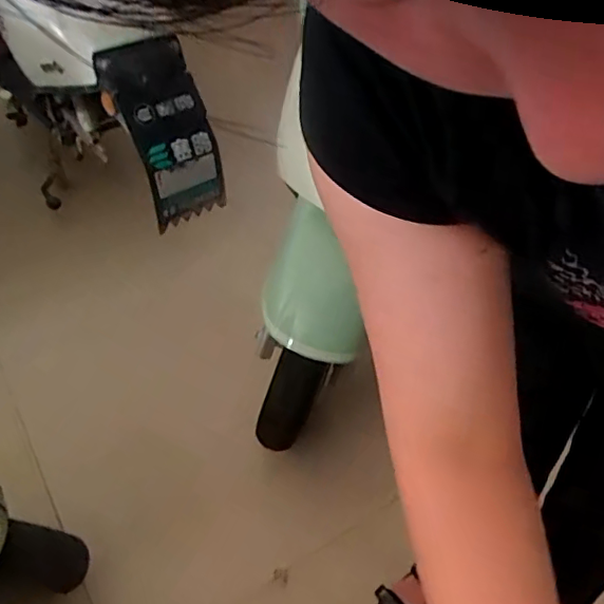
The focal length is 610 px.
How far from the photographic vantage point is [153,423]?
5.840 feet

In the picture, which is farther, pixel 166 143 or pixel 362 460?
pixel 166 143

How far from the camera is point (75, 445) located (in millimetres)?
1468

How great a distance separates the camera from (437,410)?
0.317 meters

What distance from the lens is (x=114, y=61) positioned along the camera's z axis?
4.570ft

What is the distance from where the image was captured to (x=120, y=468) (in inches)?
63.62

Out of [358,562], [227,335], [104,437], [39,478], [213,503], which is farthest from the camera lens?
[227,335]

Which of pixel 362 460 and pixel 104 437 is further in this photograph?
pixel 104 437

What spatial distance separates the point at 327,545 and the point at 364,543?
2.62 inches

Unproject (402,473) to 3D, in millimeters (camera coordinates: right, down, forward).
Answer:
(57, 97, 343)

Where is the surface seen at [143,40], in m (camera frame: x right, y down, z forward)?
(-0.370, -0.609, 1.415)

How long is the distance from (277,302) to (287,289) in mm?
27

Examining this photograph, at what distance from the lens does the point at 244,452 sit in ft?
6.779

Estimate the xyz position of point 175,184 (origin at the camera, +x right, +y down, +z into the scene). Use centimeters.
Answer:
(-30.0, -28.0, 144.3)

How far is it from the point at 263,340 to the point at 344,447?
9.93 inches

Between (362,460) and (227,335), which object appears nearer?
(362,460)

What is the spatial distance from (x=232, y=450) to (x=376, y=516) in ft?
3.287

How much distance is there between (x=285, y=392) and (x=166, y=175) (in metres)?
0.665

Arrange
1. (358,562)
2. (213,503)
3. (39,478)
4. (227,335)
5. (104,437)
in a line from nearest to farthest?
(358,562), (39,478), (104,437), (213,503), (227,335)

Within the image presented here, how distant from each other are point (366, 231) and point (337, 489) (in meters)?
0.902

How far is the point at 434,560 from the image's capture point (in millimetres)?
323

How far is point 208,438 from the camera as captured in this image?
1.961m

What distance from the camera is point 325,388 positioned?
1140mm
